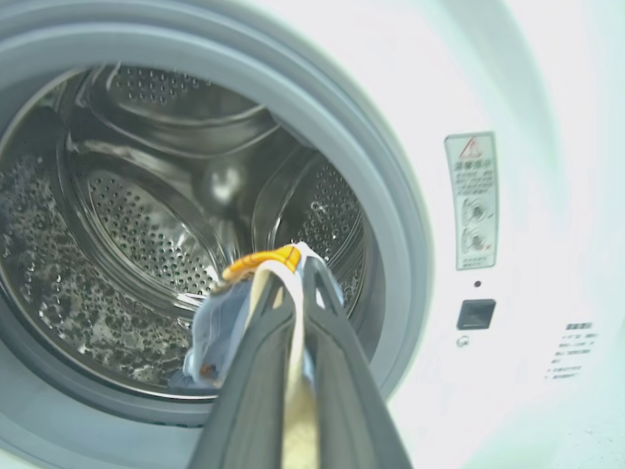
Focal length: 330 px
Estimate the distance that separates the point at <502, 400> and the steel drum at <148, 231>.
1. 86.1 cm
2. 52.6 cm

2. 52.6 cm

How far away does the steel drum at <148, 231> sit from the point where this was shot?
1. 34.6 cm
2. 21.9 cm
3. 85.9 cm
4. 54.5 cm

4. 54.5 cm

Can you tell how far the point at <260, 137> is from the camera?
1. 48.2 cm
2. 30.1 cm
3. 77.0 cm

1. 48.2 cm

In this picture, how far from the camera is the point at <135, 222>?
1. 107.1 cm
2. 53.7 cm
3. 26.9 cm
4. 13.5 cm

2. 53.7 cm

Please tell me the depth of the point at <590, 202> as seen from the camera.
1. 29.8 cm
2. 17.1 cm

2. 17.1 cm

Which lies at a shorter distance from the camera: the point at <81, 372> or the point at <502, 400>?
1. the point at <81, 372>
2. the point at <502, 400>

2. the point at <502, 400>

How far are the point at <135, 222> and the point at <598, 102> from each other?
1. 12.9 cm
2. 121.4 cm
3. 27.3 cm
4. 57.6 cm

4. 57.6 cm

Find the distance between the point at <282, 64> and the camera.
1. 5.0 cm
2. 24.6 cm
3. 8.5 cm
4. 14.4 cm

4. 14.4 cm

